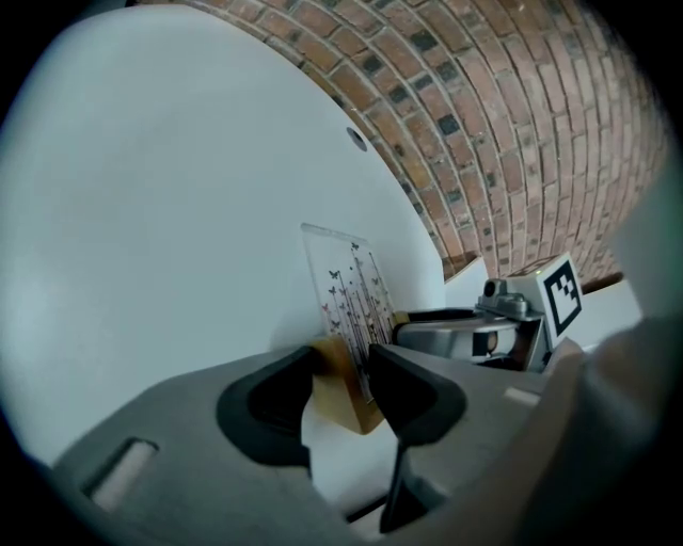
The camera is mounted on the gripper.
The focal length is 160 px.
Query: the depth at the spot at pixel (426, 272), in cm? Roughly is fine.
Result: 35 cm, roughly.
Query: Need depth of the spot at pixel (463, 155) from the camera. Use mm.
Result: The spot at pixel (463, 155) sits about 281 mm away.
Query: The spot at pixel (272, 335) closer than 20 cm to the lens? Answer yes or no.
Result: Yes.
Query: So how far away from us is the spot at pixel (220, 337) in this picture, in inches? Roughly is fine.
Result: About 3 in from the camera.
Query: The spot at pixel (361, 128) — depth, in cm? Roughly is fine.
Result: The depth is 31 cm.
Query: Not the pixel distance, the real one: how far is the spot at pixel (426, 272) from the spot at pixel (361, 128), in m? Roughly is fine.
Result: Best guess: 0.38 m.
